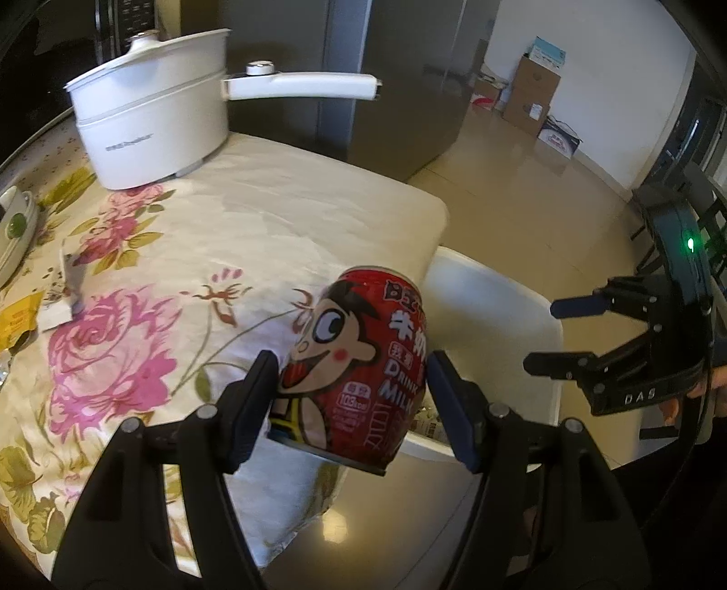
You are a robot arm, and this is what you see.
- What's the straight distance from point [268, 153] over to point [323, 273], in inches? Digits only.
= 8.5
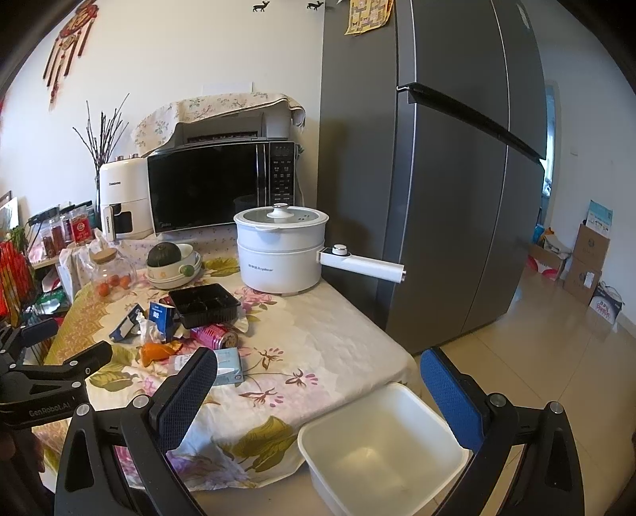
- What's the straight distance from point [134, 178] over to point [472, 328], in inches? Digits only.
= 54.7
